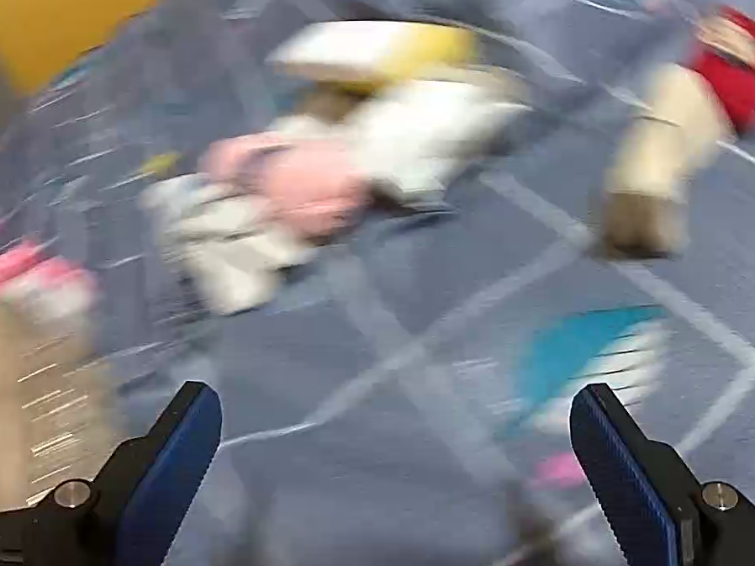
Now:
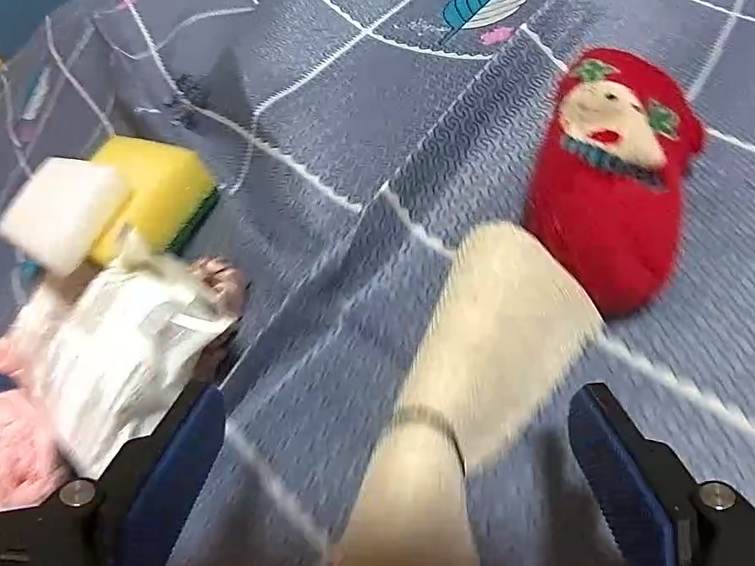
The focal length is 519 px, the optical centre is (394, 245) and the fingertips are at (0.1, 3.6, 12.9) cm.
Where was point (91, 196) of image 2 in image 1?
[391, 37]
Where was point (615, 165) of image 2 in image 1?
[734, 60]
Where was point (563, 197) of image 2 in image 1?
[706, 70]
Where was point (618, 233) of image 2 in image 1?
[736, 88]
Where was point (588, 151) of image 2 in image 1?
[720, 52]
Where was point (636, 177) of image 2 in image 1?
[745, 70]
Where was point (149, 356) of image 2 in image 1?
[464, 115]
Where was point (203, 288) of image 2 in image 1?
[503, 89]
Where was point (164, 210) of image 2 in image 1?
[453, 53]
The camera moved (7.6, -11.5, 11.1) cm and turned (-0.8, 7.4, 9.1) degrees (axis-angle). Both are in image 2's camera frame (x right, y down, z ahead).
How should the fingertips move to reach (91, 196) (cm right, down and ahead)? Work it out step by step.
Match in image 1: (391, 37)
Lens distortion: too large to triangulate
Depth by eye ~ 21.3 cm
Right of the camera ~ -14.2 cm
Down from the camera ~ -2.3 cm
From the fingertips = (right, down, depth) - fingertips = (-14.2, -2.3, 21.3) - (0.1, 3.6, 12.9) = (-14.3, -5.9, 8.4) cm
Is that point where the fingertips would close? no
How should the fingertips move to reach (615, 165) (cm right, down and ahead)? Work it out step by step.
Match in image 1: (734, 60)
Lens distortion: too large to triangulate
Depth by eye ~ 15.2 cm
Right of the camera ~ 7.0 cm
Down from the camera ~ -2.5 cm
From the fingertips = (right, down, depth) - fingertips = (7.0, -2.5, 15.2) - (0.1, 3.6, 12.9) = (6.9, -6.1, 2.3) cm
Is that point where the fingertips would close? no
